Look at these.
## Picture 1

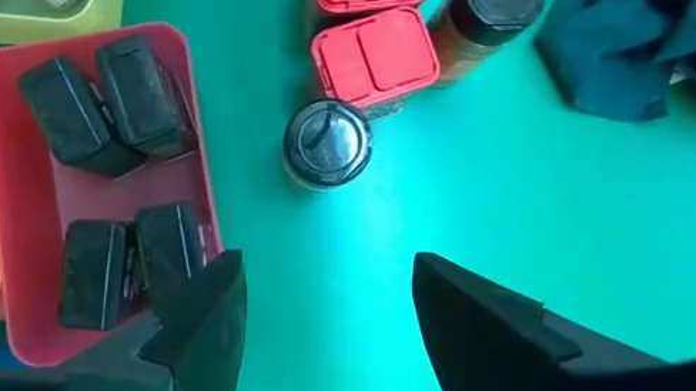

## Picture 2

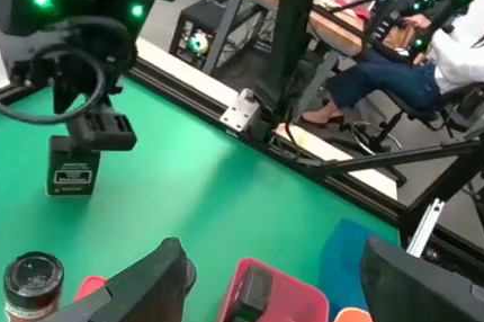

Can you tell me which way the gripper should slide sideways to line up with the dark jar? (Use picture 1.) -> right
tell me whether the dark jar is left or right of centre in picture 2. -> left
